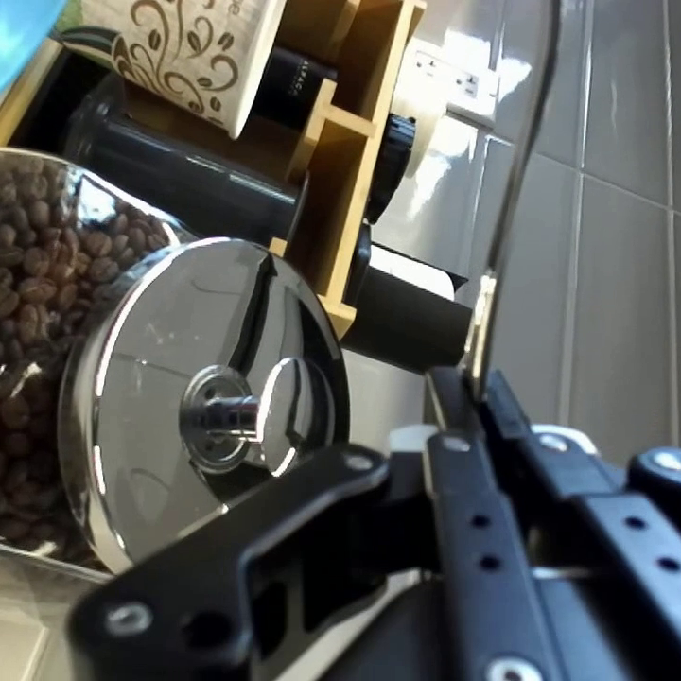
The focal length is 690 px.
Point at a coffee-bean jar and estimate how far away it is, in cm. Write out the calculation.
Pixel: (11, 275)
Endpoints: (11, 554), (108, 184)
Size in pixels = √((108 − 11)² + (554 − 184)²) = 383 px
Physical size ≈ 12.5 cm
Depth = focal length × physical size ÷ size in pixels = 690 × 12.5 ÷ 383 = 22.5 cm
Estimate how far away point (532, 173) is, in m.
0.640
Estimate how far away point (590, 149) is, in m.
0.679
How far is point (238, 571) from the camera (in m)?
0.093
